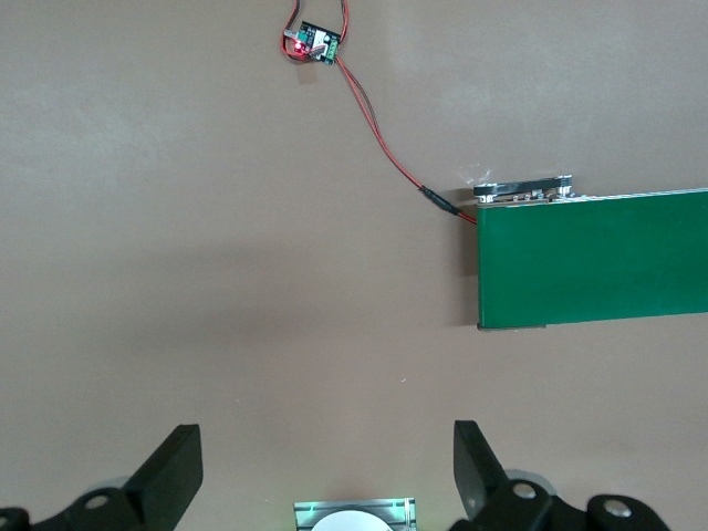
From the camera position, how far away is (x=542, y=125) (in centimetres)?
53.2

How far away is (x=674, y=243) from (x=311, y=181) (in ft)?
1.445

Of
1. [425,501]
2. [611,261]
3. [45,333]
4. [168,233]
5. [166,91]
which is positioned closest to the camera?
[611,261]

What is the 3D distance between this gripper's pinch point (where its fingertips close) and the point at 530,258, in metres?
0.409

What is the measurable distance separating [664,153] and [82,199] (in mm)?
759

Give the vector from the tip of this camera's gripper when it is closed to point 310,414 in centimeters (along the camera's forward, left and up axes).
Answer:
(48.1, 6.1, -15.5)

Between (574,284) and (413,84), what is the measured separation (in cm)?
31.1

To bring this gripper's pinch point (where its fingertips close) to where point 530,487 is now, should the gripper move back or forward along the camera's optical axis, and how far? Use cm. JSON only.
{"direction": "back", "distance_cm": 6.1}

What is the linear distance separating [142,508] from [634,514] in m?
0.118

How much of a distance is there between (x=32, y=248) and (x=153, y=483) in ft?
2.048

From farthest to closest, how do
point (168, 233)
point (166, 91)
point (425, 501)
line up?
1. point (425, 501)
2. point (168, 233)
3. point (166, 91)

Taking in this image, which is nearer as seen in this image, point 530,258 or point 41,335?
point 530,258

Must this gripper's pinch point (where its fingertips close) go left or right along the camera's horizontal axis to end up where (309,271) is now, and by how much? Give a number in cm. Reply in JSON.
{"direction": "left", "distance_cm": 5.6}

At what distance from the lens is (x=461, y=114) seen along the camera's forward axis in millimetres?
532

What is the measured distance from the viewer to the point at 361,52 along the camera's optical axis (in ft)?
1.696

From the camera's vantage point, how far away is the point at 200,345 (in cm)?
62.1

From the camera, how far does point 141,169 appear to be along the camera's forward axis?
56.0 cm

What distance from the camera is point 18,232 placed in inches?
23.00

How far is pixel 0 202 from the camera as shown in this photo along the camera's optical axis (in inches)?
22.61

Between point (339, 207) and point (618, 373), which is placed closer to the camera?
point (339, 207)

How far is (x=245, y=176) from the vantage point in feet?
1.831

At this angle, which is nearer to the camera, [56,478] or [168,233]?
[168,233]

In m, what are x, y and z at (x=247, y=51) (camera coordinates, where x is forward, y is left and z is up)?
(0.520, 0.134, 0.267)

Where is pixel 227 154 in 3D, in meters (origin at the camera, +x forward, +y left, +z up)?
(0.552, 0.168, 0.150)

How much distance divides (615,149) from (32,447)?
954 mm

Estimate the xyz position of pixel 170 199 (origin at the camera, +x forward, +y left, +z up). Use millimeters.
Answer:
(568, 248, 94)

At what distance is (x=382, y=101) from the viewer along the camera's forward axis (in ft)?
1.742
